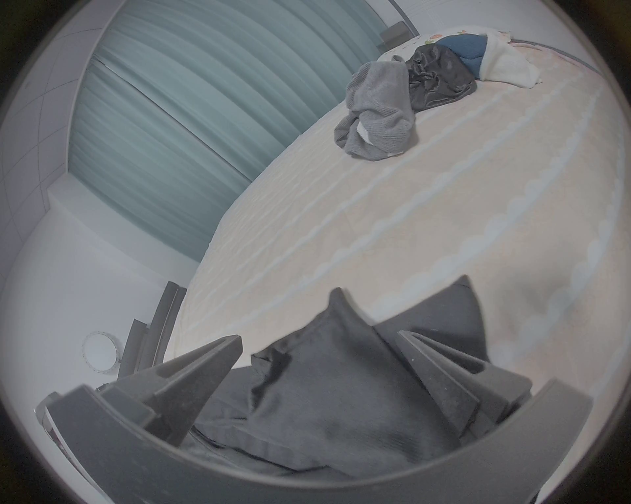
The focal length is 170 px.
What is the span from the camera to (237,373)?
196 millimetres

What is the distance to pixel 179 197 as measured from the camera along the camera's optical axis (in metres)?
1.459

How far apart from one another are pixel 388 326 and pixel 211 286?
0.565 m

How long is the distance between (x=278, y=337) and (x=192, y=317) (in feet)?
1.723

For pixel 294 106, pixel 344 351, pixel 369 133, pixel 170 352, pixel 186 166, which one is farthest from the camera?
pixel 186 166

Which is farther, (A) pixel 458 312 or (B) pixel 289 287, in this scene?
(B) pixel 289 287

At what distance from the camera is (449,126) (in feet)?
0.555

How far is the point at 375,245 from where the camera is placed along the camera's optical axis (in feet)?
0.558

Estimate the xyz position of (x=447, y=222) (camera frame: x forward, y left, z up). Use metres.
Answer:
(0.127, -0.117, 0.026)

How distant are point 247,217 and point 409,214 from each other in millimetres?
584

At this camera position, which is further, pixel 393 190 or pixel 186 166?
pixel 186 166

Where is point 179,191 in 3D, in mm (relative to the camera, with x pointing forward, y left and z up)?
(1406, 1399, 631)

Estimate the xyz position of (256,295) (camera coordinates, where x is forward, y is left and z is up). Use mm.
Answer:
(279, 102, -74)

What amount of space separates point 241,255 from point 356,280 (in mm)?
359

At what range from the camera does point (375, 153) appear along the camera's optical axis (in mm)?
234

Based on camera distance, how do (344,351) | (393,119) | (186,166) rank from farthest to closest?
1. (186,166)
2. (393,119)
3. (344,351)

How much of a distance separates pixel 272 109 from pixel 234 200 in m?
0.909

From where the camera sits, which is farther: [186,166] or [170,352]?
[186,166]

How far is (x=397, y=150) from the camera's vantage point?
0.207 metres

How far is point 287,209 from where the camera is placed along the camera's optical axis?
0.377 metres

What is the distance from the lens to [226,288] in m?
0.392

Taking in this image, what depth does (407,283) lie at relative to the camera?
0.129 meters

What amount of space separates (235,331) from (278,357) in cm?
15.2
